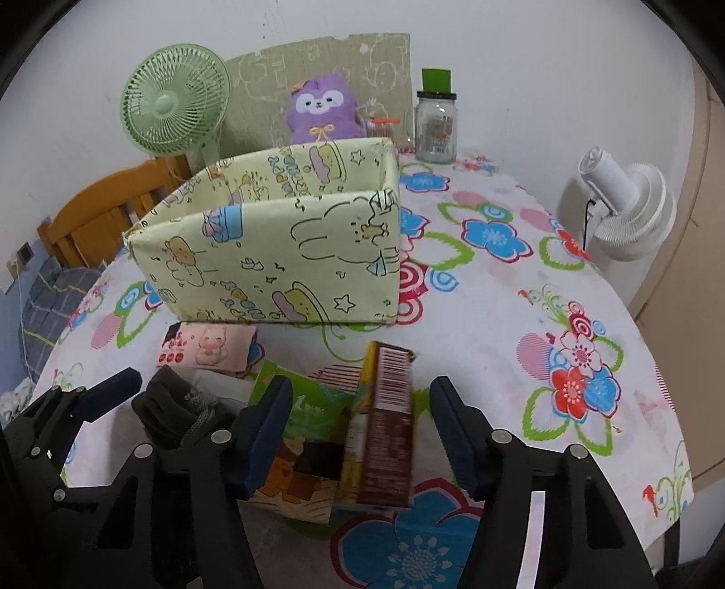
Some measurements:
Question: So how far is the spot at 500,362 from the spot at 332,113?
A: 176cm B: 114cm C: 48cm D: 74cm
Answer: C

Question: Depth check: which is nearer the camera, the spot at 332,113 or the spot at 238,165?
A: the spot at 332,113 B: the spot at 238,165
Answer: B

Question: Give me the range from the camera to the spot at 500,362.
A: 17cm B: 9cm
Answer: A

